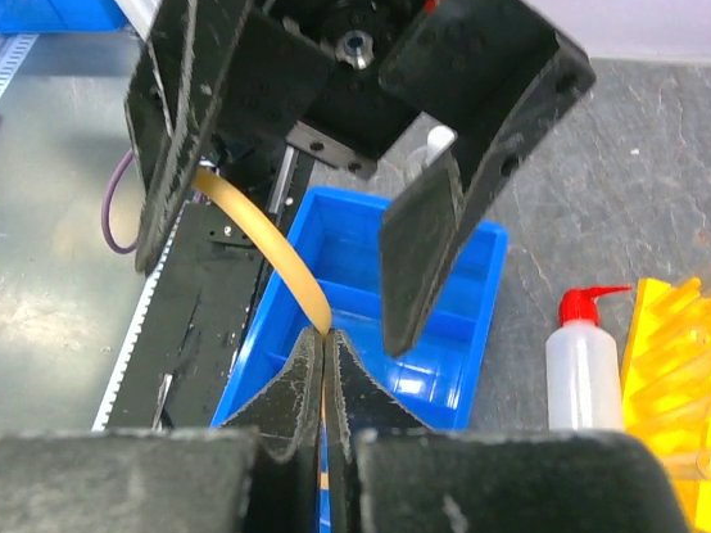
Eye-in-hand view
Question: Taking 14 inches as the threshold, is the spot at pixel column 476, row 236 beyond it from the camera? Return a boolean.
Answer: true

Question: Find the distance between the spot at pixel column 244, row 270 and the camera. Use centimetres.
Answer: around 56.1 centimetres

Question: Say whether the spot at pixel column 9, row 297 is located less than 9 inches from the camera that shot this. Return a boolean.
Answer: false

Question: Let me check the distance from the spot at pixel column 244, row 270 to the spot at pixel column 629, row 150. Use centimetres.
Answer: around 47.1 centimetres

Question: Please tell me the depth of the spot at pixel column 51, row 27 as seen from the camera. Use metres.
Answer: around 0.761 metres

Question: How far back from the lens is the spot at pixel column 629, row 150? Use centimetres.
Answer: around 60.3 centimetres

